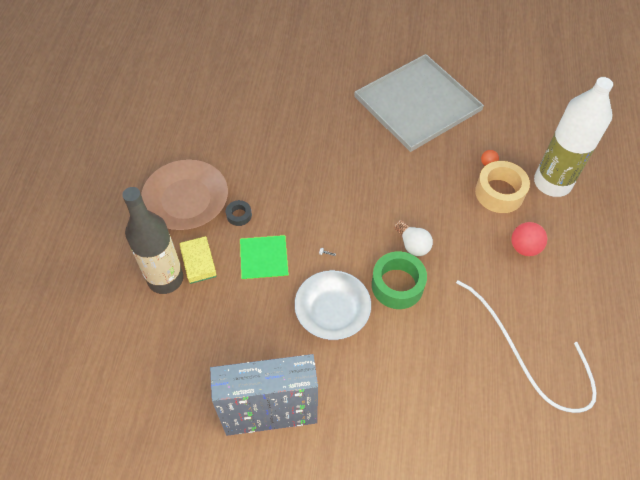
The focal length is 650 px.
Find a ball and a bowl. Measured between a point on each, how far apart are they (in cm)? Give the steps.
Ball: at (529, 239), depth: about 134.9 cm
Bowl: at (332, 305), depth: about 133.3 cm
Gap across the image: about 42.8 cm
Depth gap = 134.9 - 133.3 = 1.6 cm
Total distance = sqrt(gap across the image^2 + depth gap^2) = sqrt(42.8^2 + 1.6^2) = 42.8 cm
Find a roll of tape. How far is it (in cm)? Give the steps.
Pixel: (404, 265)
Opposite edges: (399, 252), (399, 308)
Size in pixels = 308 - 252 = 56 px
Actual size: about 11.6 cm
Depth = focal length * actual size / size in pixels = 650 * 11.6 / 56 = 134.6 cm
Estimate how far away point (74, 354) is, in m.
1.277
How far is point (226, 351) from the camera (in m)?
1.283
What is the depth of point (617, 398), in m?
1.242
